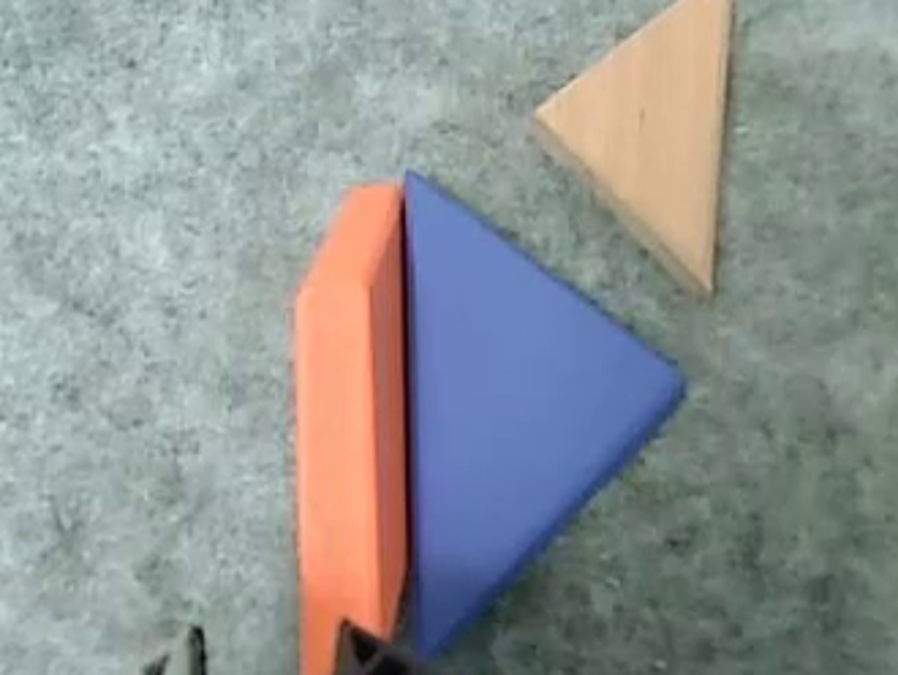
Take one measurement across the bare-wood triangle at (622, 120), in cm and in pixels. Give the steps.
Real size ≈ 2.2 cm
Edges: (537, 115), (724, 128)
Apparent size = √((724 - 537)² + (128 - 115)²) = 187 px
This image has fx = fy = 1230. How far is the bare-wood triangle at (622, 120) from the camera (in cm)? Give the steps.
Distance = focal length × real size / apparent size = 1230 × 2.2 / 187 = 14.5 cm
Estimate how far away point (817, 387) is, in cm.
14.6
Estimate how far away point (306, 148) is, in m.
0.170
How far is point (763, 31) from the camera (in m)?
0.156
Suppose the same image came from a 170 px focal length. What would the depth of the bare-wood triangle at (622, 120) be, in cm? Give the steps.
Distance = focal length × real size / apparent size = 170 × 2.2 / 187 = 2.0 cm
